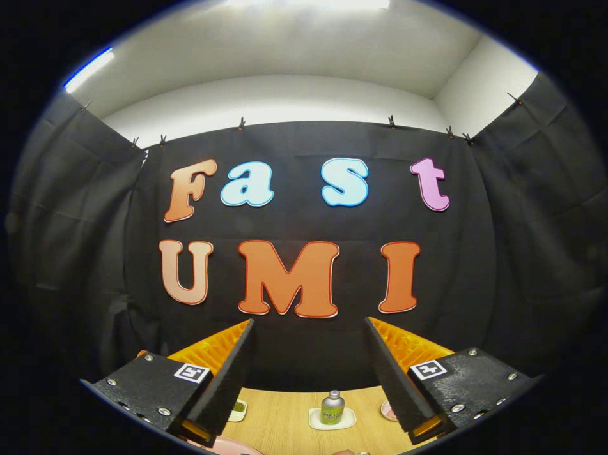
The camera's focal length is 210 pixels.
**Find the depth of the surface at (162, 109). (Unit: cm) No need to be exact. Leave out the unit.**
115

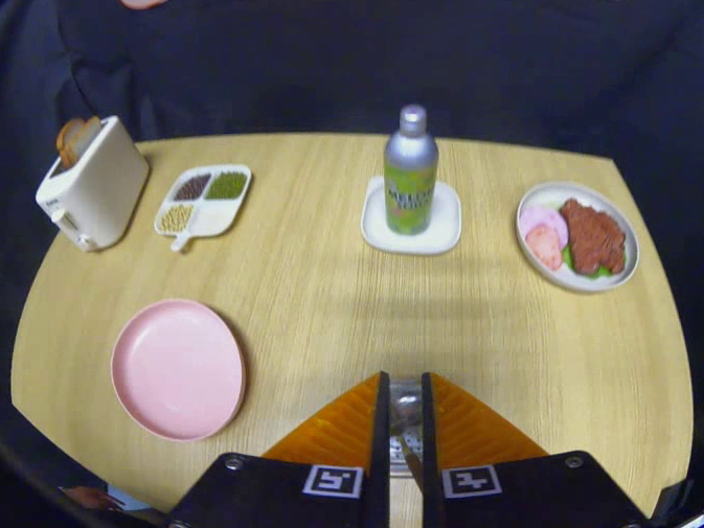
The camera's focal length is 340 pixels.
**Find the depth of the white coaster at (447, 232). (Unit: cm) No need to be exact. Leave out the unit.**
45

